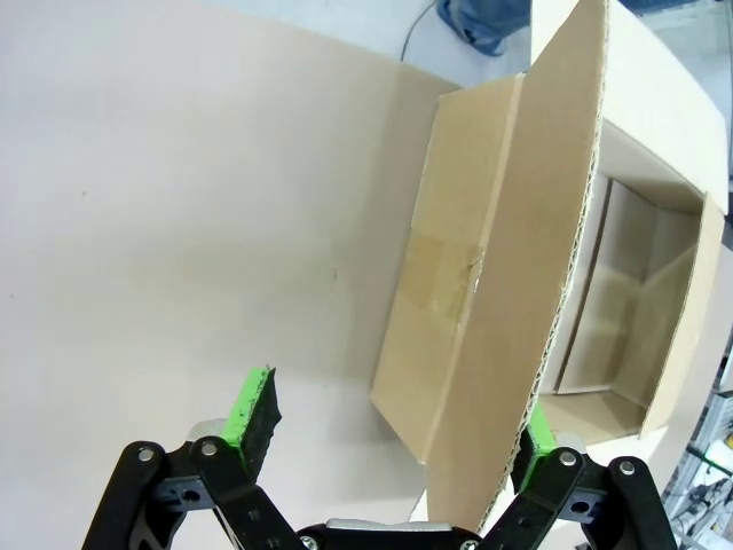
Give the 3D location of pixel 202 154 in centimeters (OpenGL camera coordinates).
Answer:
(-11.2, 8.6, -25.7)

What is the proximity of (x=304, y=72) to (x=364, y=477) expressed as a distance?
0.35 m

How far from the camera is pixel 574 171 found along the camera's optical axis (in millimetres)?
113

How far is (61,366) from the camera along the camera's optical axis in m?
0.25

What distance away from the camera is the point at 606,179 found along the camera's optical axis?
1.259ft

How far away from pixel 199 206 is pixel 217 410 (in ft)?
0.51

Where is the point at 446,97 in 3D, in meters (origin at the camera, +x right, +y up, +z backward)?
(0.060, 0.140, -0.293)

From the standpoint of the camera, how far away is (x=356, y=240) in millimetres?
309

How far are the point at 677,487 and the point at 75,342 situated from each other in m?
1.92

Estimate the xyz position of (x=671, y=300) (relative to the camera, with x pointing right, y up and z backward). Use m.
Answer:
(0.360, -0.023, -0.400)

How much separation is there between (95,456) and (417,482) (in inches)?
12.11

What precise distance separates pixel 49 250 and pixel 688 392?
0.94 metres

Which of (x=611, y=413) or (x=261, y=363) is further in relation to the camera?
(x=611, y=413)

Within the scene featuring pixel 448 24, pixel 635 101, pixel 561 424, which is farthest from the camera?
pixel 448 24

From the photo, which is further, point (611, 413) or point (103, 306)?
point (611, 413)

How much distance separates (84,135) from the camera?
22.4 centimetres

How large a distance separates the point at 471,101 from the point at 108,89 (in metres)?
0.25

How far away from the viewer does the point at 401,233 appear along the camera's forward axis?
0.32 metres

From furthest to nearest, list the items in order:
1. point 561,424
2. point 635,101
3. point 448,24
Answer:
point 448,24 → point 561,424 → point 635,101

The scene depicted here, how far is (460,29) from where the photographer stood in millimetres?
1119

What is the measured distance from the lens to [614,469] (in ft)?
0.28

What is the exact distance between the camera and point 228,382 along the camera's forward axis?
0.980 feet

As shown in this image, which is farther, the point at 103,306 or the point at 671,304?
the point at 671,304
